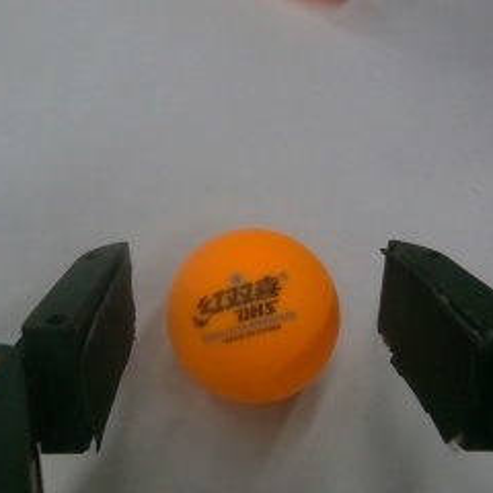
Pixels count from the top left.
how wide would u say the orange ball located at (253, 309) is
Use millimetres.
37 mm
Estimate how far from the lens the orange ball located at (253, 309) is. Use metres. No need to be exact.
0.09 m
